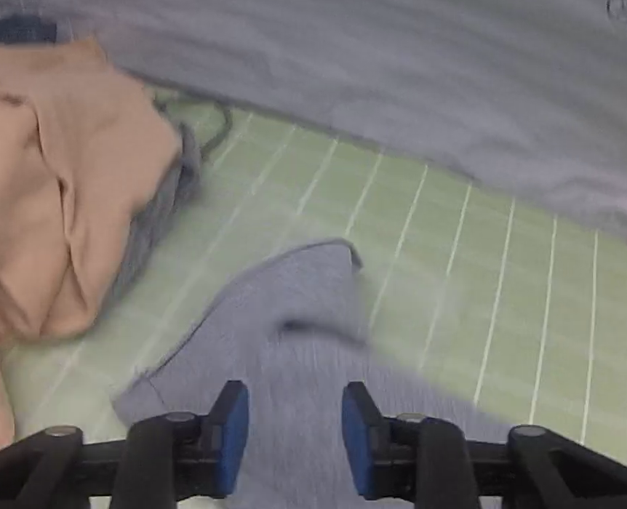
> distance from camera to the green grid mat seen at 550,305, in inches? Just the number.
14.0
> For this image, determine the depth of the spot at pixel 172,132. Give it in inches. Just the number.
14.4
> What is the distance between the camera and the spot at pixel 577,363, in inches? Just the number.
12.9
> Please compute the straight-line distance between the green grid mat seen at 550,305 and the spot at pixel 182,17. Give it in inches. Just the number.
15.3
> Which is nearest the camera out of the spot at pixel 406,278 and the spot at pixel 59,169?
spot at pixel 59,169
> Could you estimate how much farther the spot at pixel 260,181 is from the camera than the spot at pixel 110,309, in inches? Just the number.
3.3
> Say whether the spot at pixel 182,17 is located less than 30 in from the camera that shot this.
yes
